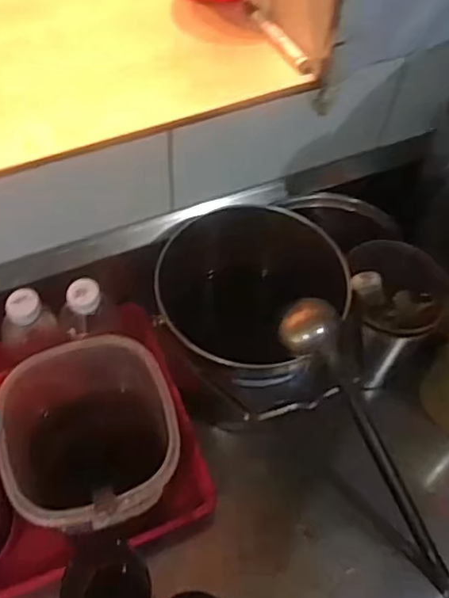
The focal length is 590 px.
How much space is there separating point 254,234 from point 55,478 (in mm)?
350

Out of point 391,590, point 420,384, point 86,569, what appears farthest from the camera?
point 420,384

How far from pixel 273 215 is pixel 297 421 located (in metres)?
0.258

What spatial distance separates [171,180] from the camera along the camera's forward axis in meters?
0.684

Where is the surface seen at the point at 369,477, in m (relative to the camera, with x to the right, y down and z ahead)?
(0.162, 0.199, 0.745)

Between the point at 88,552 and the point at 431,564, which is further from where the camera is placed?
the point at 431,564

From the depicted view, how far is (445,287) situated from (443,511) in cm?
25.6

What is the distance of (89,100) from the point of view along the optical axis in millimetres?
657

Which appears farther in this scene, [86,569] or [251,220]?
[251,220]

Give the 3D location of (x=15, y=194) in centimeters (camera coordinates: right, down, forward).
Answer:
(-23.3, -11.9, 62.5)

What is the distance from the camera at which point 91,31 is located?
0.709m

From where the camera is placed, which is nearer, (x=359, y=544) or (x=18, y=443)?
(x=18, y=443)

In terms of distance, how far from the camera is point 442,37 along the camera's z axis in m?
0.675

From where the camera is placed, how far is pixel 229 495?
732 mm

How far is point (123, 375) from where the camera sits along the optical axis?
0.658 meters

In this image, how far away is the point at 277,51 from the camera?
2.204 ft

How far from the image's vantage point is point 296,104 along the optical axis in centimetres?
67.3

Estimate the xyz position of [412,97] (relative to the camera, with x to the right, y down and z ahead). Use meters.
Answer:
(0.224, -0.250, 0.722)

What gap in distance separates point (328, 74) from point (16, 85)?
1.185 feet

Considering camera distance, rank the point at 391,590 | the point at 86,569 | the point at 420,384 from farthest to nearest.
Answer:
the point at 420,384, the point at 391,590, the point at 86,569

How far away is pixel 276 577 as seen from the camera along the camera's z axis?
2.266 ft

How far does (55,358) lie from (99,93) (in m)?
0.310

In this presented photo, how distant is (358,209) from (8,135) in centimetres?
42.4
